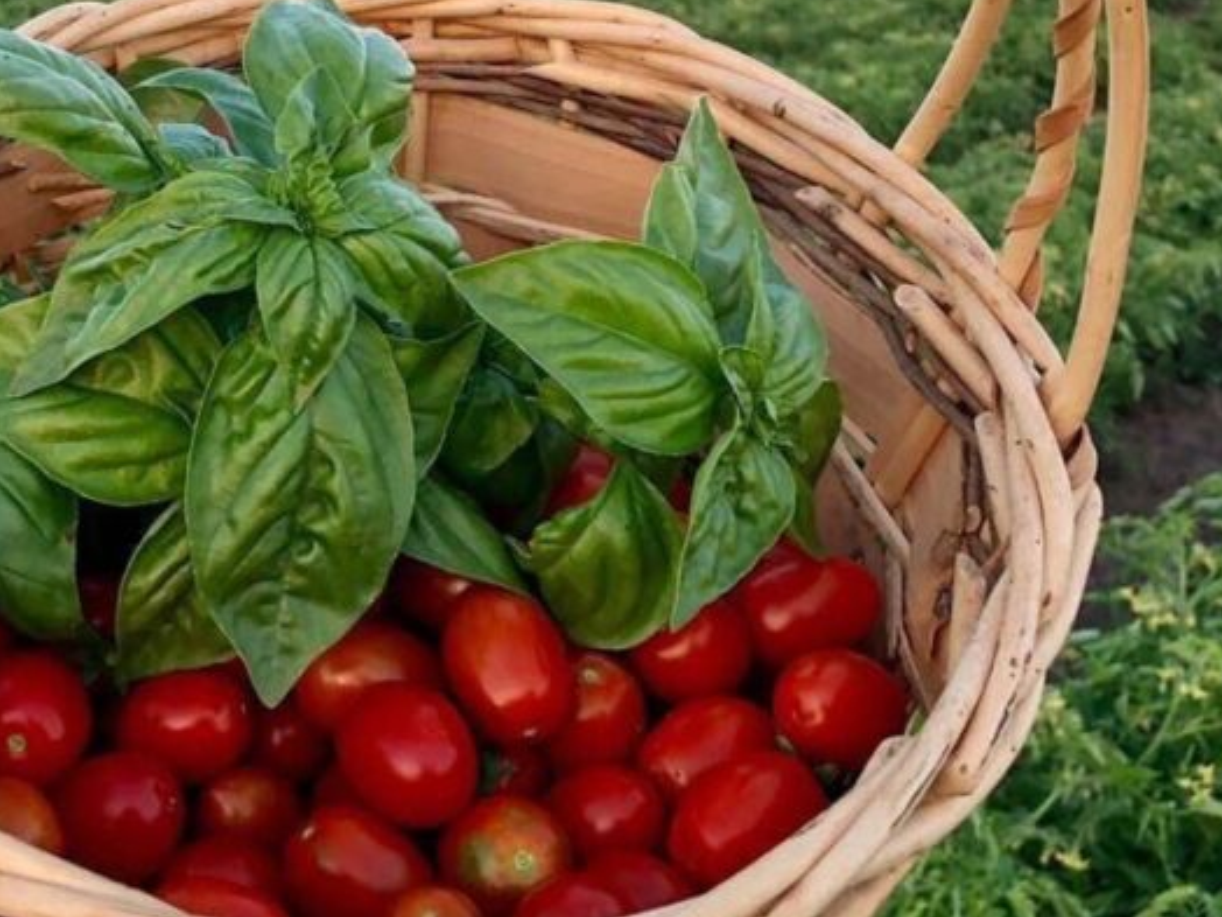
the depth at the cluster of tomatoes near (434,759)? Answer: 62.6 centimeters.
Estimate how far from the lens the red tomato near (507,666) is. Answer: 64.3 centimeters.
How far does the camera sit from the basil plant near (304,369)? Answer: 61.3 centimeters.
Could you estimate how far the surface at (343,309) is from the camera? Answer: 62.3 centimeters.
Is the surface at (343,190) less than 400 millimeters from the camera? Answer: No.
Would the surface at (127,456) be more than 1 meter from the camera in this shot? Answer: No.
